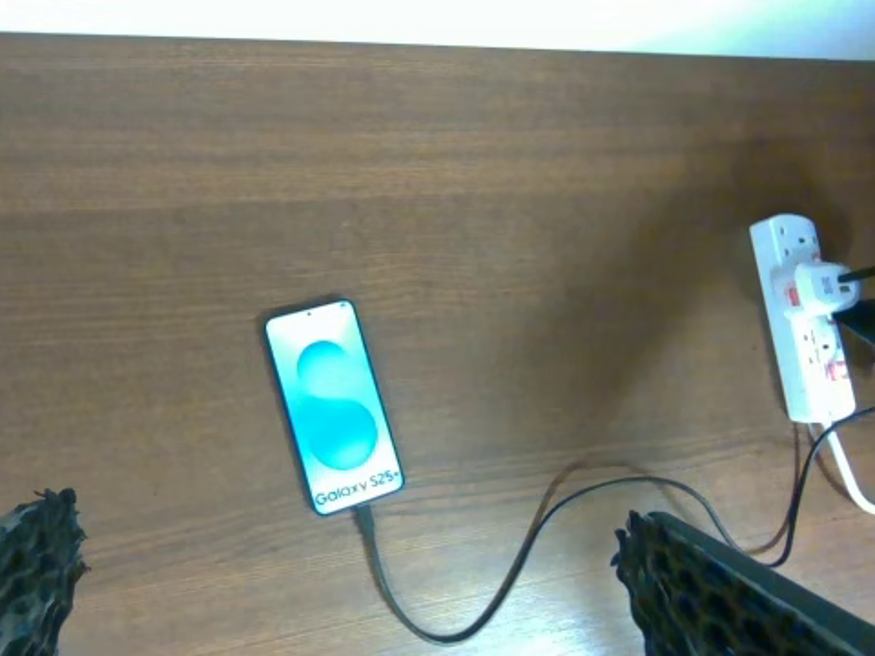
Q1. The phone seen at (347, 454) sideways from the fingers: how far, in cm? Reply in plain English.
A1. The lateral offset of the phone from the gripper fingertips is 1.1 centimetres to the left.

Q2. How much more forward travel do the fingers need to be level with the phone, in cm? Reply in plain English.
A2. Looking down the gripper's axis, the fingertips are behind the phone by 30.0 centimetres.

